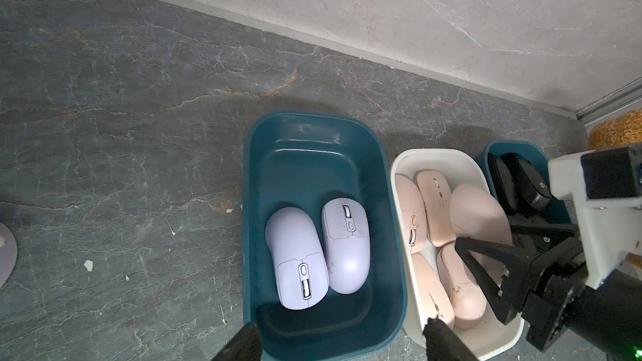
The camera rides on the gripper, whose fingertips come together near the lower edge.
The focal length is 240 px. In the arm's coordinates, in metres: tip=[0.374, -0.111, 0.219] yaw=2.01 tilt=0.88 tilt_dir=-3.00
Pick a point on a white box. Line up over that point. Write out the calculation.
White box: at (433, 154)
Spot straight below the gripper: (284, 313)
Error right in the picture ≈ 0.185 m
Error up in the picture ≈ 0.194 m
Picture right, in the arm's axes = (cos(yaw), sin(yaw)) = (cos(2.01), sin(2.01)) = (-0.425, 0.905)
Picture up, in the arm's axes = (-sin(yaw), cos(yaw)) = (-0.905, -0.425)
Move = error right × picture right + error up × picture up = 0.185 × (-0.425, 0.905) + 0.194 × (-0.905, -0.425) = (-0.254, 0.085) m
Target = tip + move = (0.374, -0.111) + (-0.254, 0.085) = (0.120, -0.026) m
Length of the move = √((-0.254)² + 0.085²) = 0.268 m
Lined up before the move (within 0.02 m)? 0.268 ≥ 0.02, so no
